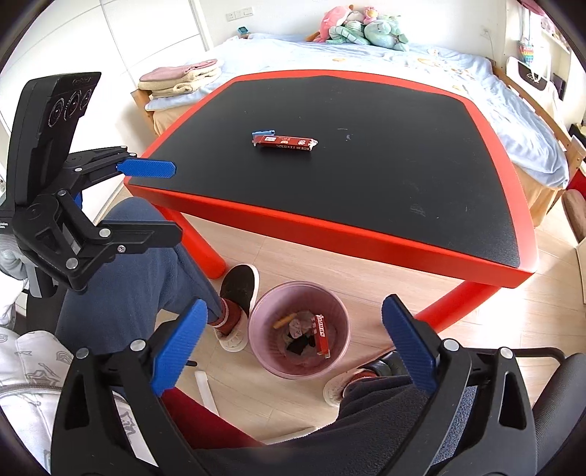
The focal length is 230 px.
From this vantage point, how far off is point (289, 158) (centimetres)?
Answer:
The depth is 29.4 cm.
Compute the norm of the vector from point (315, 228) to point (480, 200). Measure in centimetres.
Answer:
Somewhere around 22.1 cm.
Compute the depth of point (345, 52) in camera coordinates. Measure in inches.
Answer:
The depth is 33.6 in.
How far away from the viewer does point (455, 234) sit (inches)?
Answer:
It's roughly 7.7 in from the lens.
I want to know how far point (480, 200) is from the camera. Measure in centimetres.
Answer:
Roughly 21.1 cm from the viewpoint.
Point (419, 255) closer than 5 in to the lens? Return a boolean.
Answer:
false
